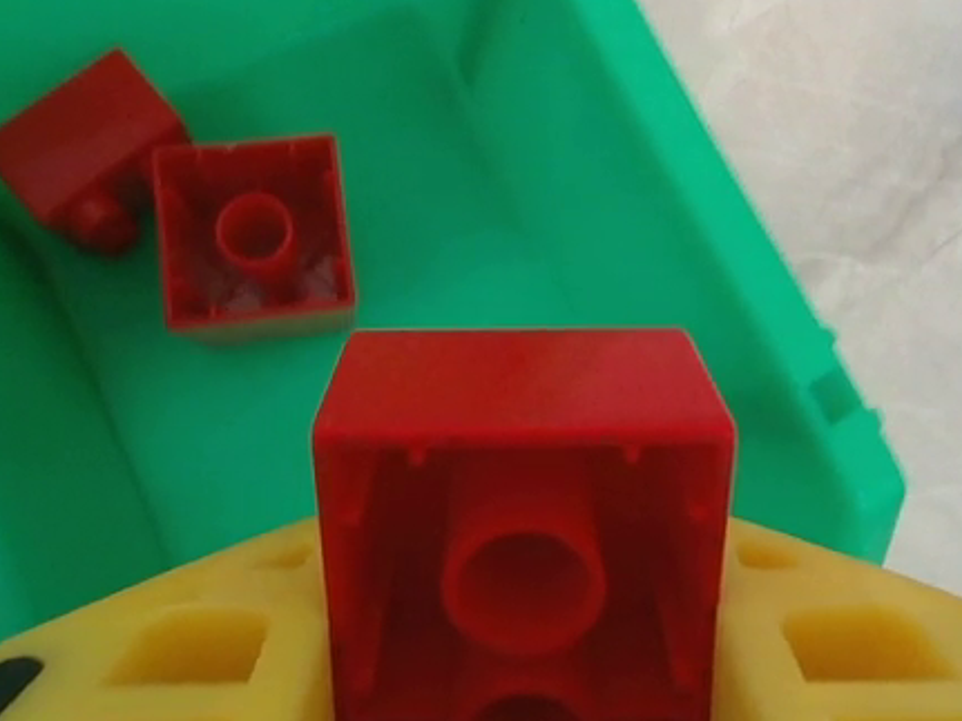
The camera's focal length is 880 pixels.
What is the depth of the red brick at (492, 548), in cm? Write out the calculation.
Actual size ≈ 3.1 cm
Edge pixels: (322, 548), (722, 548)
Size in the image = 722 - 322 = 400 px
Depth = focal length * actual size / size in the image = 880 * 3.1 / 400 = 6.8 cm
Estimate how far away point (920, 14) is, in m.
0.240
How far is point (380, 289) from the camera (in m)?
0.196
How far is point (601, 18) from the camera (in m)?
0.136
